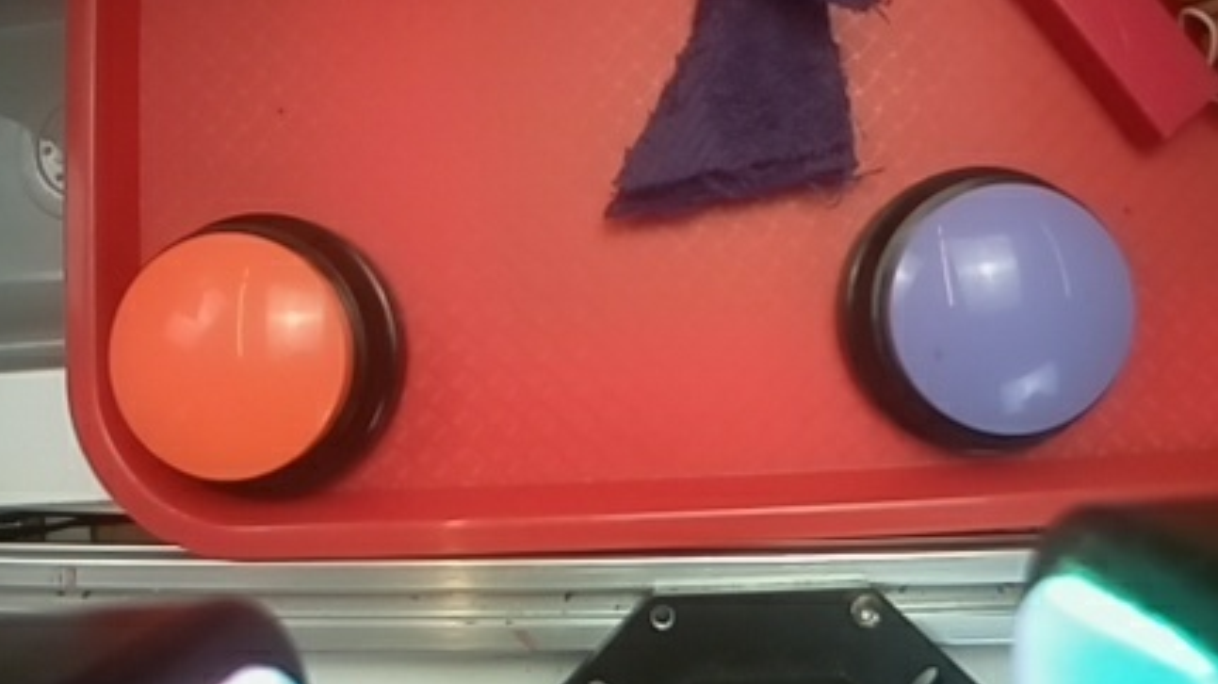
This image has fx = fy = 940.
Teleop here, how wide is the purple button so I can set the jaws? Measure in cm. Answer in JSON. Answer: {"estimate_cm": 8.1}
